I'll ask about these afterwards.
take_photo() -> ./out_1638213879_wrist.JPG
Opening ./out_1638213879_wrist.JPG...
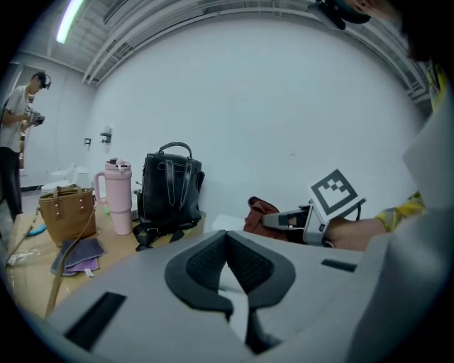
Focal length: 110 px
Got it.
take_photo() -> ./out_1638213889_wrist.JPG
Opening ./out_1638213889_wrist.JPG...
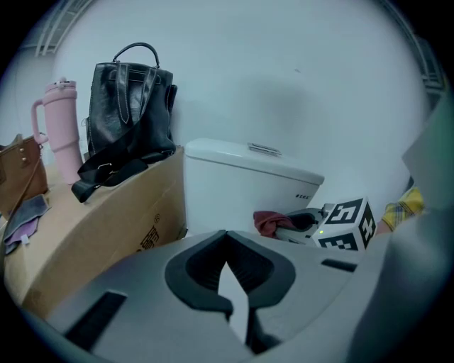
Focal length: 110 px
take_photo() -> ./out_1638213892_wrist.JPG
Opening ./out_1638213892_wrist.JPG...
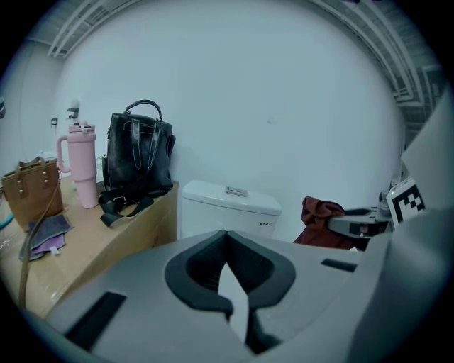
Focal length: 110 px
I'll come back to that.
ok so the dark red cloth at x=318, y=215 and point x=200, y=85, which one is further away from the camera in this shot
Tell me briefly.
Probably point x=200, y=85.

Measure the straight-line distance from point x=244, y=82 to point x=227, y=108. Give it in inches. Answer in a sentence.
That's roughly 6.7 inches.

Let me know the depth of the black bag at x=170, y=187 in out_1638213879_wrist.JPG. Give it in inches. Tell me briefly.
13.6 inches.

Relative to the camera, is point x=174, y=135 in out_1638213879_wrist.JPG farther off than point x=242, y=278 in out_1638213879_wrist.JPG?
yep

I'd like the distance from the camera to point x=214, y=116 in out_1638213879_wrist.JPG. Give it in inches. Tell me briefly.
Approximately 21.4 inches.

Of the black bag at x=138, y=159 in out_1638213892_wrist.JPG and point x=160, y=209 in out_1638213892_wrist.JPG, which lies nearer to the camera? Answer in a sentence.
Pretty sure it's the black bag at x=138, y=159 in out_1638213892_wrist.JPG.

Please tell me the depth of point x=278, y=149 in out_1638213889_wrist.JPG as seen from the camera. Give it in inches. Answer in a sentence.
Its depth is about 15.6 inches.

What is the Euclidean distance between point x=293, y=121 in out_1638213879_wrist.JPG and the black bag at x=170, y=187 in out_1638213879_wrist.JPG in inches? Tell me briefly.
25.2 inches or so.

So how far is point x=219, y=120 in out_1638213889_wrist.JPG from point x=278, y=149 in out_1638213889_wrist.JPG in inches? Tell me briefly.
Best guess: 10.0 inches.

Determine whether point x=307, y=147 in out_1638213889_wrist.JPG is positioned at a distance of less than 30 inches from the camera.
yep

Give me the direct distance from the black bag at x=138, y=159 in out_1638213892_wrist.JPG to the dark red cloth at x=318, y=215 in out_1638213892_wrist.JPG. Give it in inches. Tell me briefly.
Roughly 19.0 inches in a straight line.

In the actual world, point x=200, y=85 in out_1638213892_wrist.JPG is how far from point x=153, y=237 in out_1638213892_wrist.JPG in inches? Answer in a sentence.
It's about 28.2 inches.

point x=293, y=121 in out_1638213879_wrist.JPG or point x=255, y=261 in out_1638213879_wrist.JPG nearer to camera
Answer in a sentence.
Point x=255, y=261 in out_1638213879_wrist.JPG is closer.

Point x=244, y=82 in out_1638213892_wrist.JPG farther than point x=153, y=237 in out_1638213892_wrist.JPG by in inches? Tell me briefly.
Roughly 2.4 inches.

